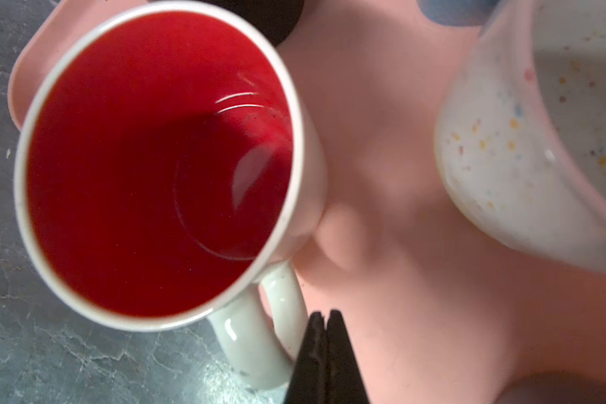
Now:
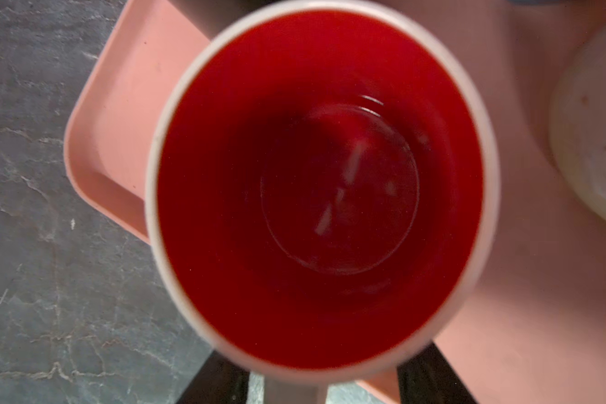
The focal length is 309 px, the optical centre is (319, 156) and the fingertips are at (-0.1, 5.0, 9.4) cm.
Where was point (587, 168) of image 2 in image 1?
[442, 161]
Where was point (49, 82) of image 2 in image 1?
[12, 21]
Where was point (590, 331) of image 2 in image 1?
[445, 318]
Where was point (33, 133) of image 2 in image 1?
out of view
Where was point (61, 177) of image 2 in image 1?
[5, 109]
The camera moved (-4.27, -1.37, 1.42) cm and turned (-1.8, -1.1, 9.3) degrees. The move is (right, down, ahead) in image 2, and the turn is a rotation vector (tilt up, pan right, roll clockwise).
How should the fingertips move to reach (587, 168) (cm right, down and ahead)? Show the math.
In image 1: (442, 161)
Lens distortion: small
With the camera's turn undone = (442, 161) rotated by (1.8, 1.1, -9.3) degrees = (447, 131)
Shift in x = 447 - 587 = -140 px
Pixels from centre = 447 - 319 = 128 px
Depth = (focal length * move right - pixels from centre * move ahead) / shift = (309 * (-4.27) - 128 * 1.42) / (-140) = (-1319.43 - 181.76) / (-140) = -1501.19 / (-140) = 10.7 cm
Right of the camera = (x - centre x) * depth / focal length = (587 - 319) * 10.7 / 309 = 9.3 cm
Down from the camera = (y - centre y) * depth / focal length = (168 - 156) * 10.7 / 309 = 0.4 cm
Offset = (right, down, depth) - fingertips = (9.3, 0.4, 10.7) - (-0.1, 5.0, 9.4) = (9.4, -4.6, 1.3) cm
Between the fingers? no
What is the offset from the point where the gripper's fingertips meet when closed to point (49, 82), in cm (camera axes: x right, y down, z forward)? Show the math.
In image 1: (12, 21)
Lens distortion: small
With the camera's turn undone = (12, 21) rotated by (1.8, 1.1, -9.3) degrees = (2, 63)
Shift in x = 2 - 49 = -47 px
Pixels from centre = 2 - 319 = -317 px
Depth = (focal length * move right - pixels from centre * move ahead) / shift = (309 * (-4.27) - (-317) * 1.42) / (-47) = (-1319.43 - (-450.14)) / (-47) = -869.29 / (-47) = 18.5 cm
Right of the camera: about -16.2 cm
Down from the camera: about -4.1 cm
Offset = (right, down, depth) - fingertips = (-16.2, -4.1, 18.5) - (-0.1, 5.0, 9.4) = (-16.1, -9.1, 9.1) cm
Between the fingers? no
